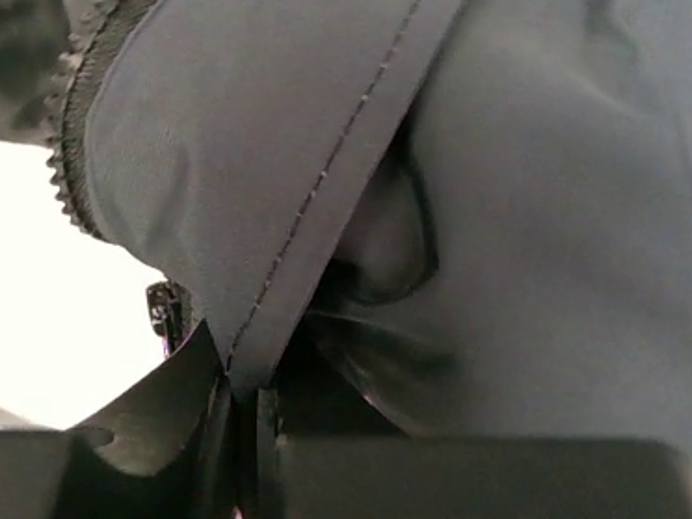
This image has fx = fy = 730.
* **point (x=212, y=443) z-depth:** 7.7 centimetres.
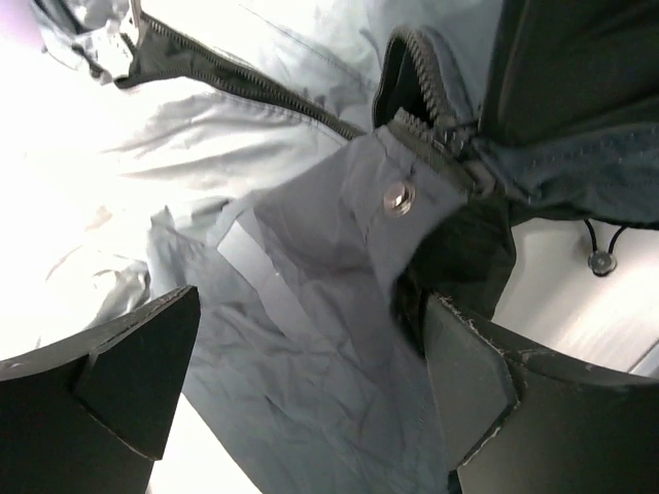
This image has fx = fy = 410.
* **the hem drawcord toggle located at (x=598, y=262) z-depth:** 27.1 centimetres.
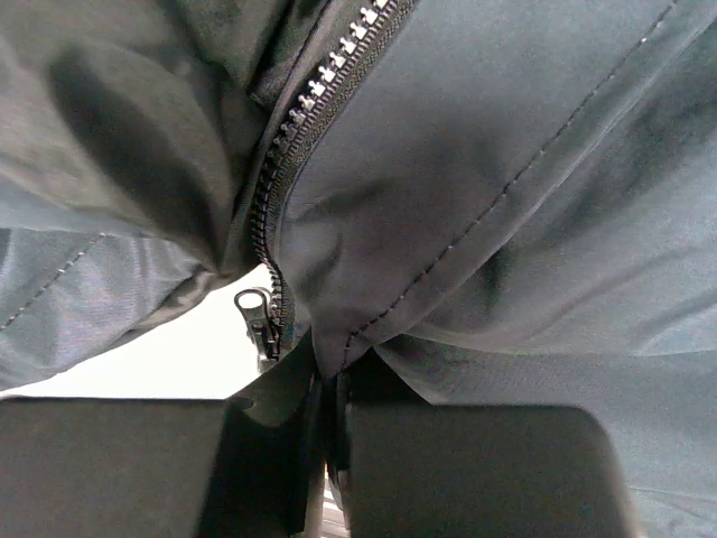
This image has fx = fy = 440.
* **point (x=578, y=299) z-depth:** 11.6 centimetres.
